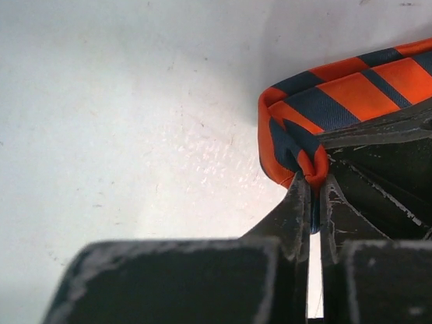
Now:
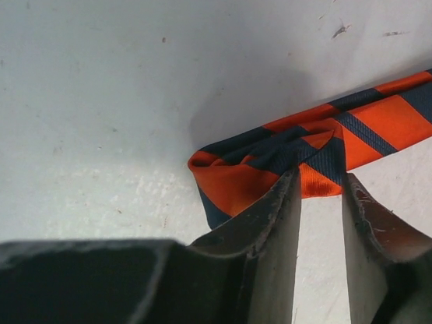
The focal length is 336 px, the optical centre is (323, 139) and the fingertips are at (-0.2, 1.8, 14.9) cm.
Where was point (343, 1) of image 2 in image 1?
out of view
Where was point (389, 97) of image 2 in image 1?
[404, 59]
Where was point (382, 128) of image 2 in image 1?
[399, 85]
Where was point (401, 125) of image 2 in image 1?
[414, 83]
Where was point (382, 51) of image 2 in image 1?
[399, 17]
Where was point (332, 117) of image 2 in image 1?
[360, 71]
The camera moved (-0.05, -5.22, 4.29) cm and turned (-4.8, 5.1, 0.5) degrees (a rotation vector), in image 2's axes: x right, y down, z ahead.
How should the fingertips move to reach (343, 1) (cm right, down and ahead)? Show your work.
Match in image 1: out of view, so can't triangulate
Depth: about 14.5 cm
Right of the camera = (x - centre x) * depth / focal length = (343 - 323) * 14.5 / 336 = 0.9 cm
Down from the camera = (y - centre y) * depth / focal length = (1 - 139) * 14.5 / 336 = -6.0 cm
Offset = (right, down, depth) - fingertips = (0.9, -6.0, 14.5) - (-0.2, 1.8, 14.9) = (1.1, -7.8, -0.4) cm
Would closing now pinch that exact spot? no
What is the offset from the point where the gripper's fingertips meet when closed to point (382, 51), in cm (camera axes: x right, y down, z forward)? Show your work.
Match in image 1: (399, 17)
Lens distortion: small
With the camera's turn undone = (399, 17) rotated by (4.8, -5.1, -0.5) degrees = (369, -14)
Shift in y = -14 - 51 = -65 px
Pixels from centre = -14 - 139 = -153 px
Depth = (focal length * move down - pixels from centre * move ahead) / shift = (336 * (-5.22) - (-153) * 4.29) / (-65) = (-1753.92 - (-656.37)) / (-65) = -1097.55 / (-65) = 16.9 cm
Right of the camera = (x - centre x) * depth / focal length = (382 - 323) * 16.9 / 336 = 3.0 cm
Down from the camera = (y - centre y) * depth / focal length = (51 - 139) * 16.9 / 336 = -4.4 cm
Offset = (right, down, depth) - fingertips = (3.0, -4.4, 16.9) - (-0.2, 1.8, 14.9) = (3.2, -6.2, 2.0) cm
Would closing now pinch that exact spot? no
